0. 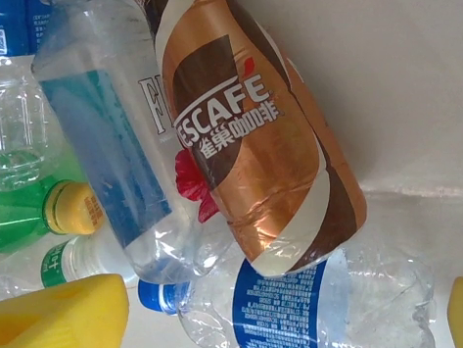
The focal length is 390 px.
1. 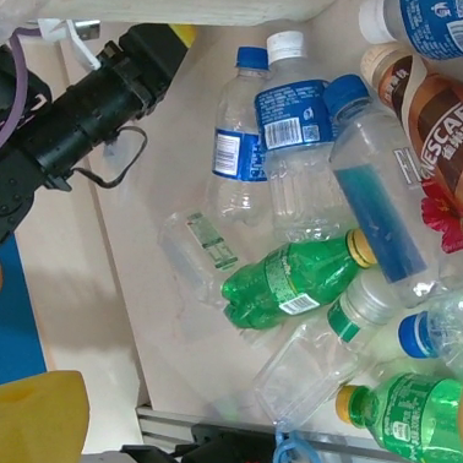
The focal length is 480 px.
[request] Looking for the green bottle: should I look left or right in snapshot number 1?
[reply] right
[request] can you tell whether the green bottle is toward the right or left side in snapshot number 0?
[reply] left
